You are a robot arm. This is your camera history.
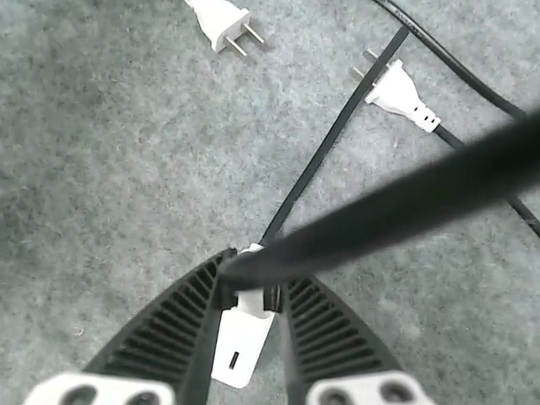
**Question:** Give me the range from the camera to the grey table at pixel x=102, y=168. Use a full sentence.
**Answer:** The estimated depth of the grey table at pixel x=102, y=168 from the camera is 18.2 centimetres.

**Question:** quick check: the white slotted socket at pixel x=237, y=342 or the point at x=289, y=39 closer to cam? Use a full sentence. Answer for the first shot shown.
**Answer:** Of the white slotted socket at pixel x=237, y=342 and the point at x=289, y=39, the camera is closer to the white slotted socket at pixel x=237, y=342.

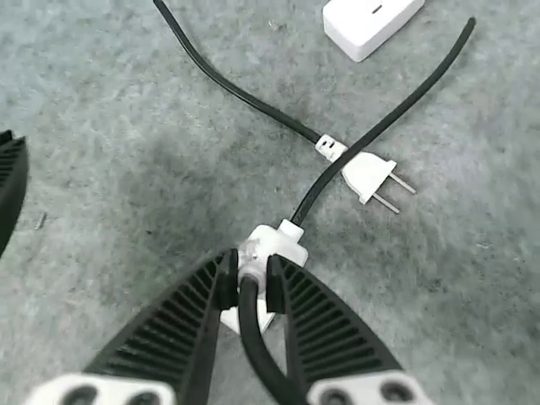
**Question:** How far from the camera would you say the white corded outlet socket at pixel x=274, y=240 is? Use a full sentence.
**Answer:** From the lens, the white corded outlet socket at pixel x=274, y=240 is about 17.9 centimetres away.

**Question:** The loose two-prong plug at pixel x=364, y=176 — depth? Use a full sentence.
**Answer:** The loose two-prong plug at pixel x=364, y=176 has a depth from the camera of 18.4 centimetres.

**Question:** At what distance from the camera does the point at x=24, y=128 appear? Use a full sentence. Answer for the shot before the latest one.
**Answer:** The estimated depth of the point at x=24, y=128 from the camera is 18.2 centimetres.

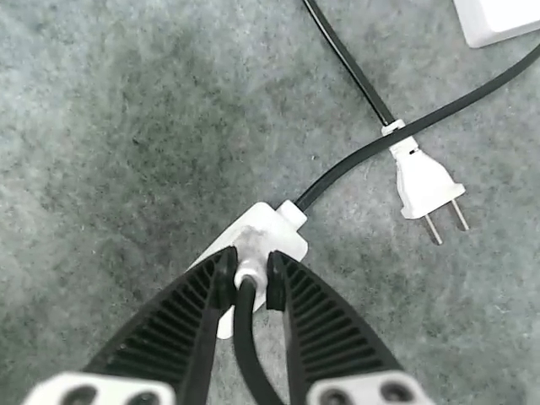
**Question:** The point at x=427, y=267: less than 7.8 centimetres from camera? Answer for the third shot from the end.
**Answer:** nope

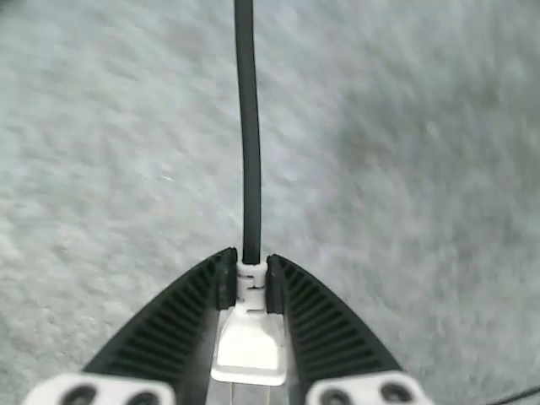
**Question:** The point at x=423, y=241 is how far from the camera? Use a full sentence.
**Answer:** The picture puts the point at x=423, y=241 at a depth of 18.8 centimetres.

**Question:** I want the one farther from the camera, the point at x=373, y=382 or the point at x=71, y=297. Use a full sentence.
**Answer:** Seen from the camera, of the point at x=373, y=382 and the point at x=71, y=297 the further one is the point at x=71, y=297.

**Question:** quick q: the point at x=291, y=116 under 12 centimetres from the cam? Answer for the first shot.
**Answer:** nope

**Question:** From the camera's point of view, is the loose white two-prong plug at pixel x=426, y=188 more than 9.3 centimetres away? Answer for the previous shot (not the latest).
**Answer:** yep

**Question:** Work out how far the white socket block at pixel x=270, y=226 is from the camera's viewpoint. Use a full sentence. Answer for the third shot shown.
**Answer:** Along the camera's viewing axis, the white socket block at pixel x=270, y=226 is 14.2 centimetres out.

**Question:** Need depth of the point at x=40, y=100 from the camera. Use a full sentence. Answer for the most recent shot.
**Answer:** The point at x=40, y=100 lies at roughly 16.1 centimetres from the camera.

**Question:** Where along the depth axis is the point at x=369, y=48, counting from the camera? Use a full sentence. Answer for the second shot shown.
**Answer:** Relative to the camera, the point at x=369, y=48 sits at a depth of 19.8 centimetres.

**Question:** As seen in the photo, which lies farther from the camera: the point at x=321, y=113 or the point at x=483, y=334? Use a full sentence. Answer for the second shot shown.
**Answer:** For the point at x=321, y=113 versus the point at x=483, y=334, the deeper object is the point at x=321, y=113.

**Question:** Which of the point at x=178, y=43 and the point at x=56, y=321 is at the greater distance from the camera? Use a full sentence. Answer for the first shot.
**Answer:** Of the point at x=178, y=43 and the point at x=56, y=321, the one sitting further away is the point at x=178, y=43.

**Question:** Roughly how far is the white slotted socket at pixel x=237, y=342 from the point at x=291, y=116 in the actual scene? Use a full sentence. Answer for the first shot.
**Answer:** In the real scene, the white slotted socket at pixel x=237, y=342 and the point at x=291, y=116 are separated by 11.2 centimetres, point to point.

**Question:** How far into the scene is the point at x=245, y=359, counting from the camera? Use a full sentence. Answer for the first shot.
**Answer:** The point at x=245, y=359 lies at roughly 17.0 centimetres from the camera.

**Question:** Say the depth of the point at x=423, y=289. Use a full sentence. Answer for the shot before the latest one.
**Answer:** Along the camera's viewing axis, the point at x=423, y=289 is 16.4 centimetres out.

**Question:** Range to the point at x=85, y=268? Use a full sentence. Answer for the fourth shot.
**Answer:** The scene depth at the point at x=85, y=268 is 19.3 centimetres.

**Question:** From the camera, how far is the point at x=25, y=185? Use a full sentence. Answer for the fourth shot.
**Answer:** Along the camera's viewing axis, the point at x=25, y=185 is 17.6 centimetres out.

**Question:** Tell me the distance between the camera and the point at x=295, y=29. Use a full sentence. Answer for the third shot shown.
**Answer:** The depth of the point at x=295, y=29 is 15.7 centimetres.

